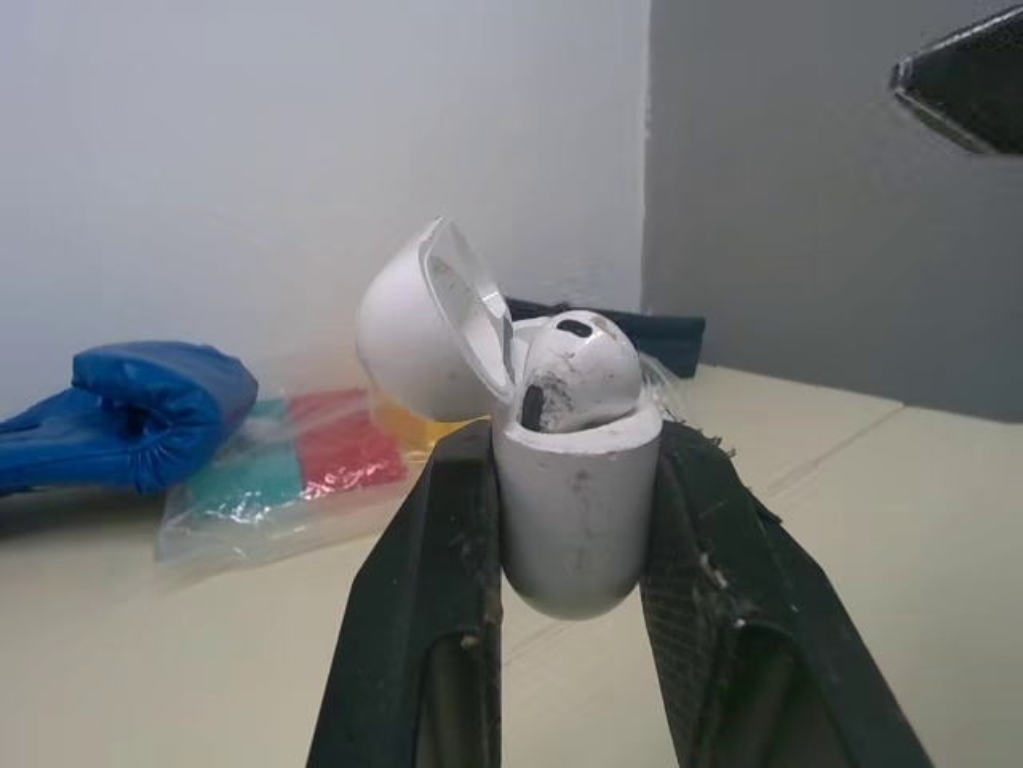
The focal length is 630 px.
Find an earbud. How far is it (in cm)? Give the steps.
Pixel: (581, 375)
Endpoints: (577, 430), (588, 312)
Apparent span = sqrt((588 - 577)^2 + (430 - 312)^2) = 119 px
Actual span: about 1.5 cm
Distance = focal length * actual span / apparent span = 630 * 1.5 / 119 = 7.9 cm
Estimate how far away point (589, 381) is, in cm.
7.3
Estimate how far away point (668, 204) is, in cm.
87.3
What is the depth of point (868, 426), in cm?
54.8
